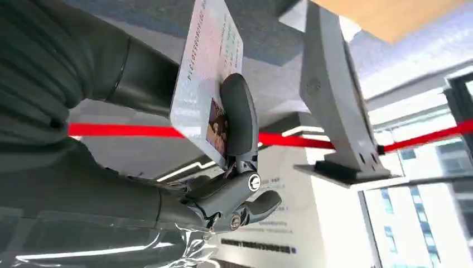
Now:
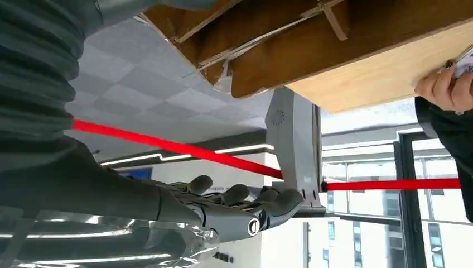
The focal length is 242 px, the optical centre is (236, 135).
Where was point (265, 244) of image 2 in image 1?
[324, 225]
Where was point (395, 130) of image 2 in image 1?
[443, 77]
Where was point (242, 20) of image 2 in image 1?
out of view
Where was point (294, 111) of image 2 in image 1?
[329, 75]
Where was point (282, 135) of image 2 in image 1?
[322, 103]
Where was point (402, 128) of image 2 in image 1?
[451, 72]
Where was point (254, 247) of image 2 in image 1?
[313, 233]
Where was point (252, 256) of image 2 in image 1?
[314, 242]
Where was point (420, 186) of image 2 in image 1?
out of view
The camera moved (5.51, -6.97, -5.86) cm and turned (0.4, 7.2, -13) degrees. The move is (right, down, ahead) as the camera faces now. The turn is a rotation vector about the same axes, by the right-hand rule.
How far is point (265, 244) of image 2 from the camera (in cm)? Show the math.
Match in image 1: (324, 225)
Lens distortion: small
With the camera's turn undone = (324, 225) rotated by (-0.4, -7.2, 13) degrees = (270, 238)
Shift in y = 238 - 244 = -6 px, too small to triangulate
Estimated depth ~ 316.1 cm
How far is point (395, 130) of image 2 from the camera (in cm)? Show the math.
Match in image 1: (443, 77)
Lens distortion: small
With the camera's turn undone = (443, 77) rotated by (-0.4, -7.2, 13) degrees = (402, 124)
Shift in x = 402 - 395 = 7 px, too small to triangulate
Estimated depth ~ 294.4 cm
